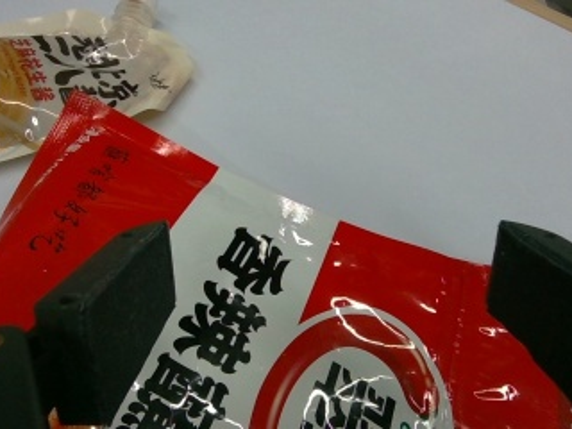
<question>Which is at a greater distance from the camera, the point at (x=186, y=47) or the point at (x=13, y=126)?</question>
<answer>The point at (x=186, y=47).</answer>
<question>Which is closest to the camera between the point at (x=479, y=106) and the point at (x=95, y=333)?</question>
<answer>The point at (x=95, y=333).</answer>
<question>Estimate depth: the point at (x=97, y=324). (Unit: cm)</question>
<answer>6 cm.</answer>
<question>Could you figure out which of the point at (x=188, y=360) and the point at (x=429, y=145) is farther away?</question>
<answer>The point at (x=429, y=145).</answer>
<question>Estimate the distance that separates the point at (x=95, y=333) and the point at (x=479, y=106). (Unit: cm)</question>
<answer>24 cm.</answer>
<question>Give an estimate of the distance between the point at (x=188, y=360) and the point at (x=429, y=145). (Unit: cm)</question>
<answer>16 cm.</answer>
